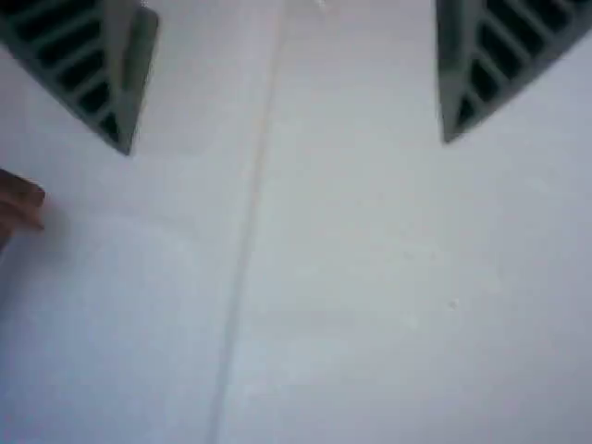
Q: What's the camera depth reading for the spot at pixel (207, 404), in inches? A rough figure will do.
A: 9 in
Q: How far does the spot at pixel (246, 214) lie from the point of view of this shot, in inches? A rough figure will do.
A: 9 in
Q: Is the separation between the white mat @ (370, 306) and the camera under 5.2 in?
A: no
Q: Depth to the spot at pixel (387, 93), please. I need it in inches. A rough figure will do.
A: 8 in
